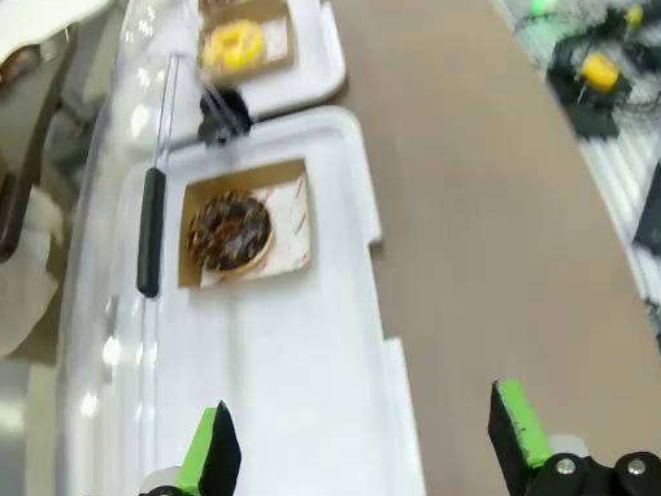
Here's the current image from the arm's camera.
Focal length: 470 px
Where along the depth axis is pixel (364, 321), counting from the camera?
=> It's 43.1 cm away.
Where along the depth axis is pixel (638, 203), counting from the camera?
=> It's 57.6 cm away.
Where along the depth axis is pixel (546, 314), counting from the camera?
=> It's 40.2 cm away.
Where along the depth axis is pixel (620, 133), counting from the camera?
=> It's 62.4 cm away.
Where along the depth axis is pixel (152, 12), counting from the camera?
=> It's 43.4 cm away.
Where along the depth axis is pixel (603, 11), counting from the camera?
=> It's 72.8 cm away.
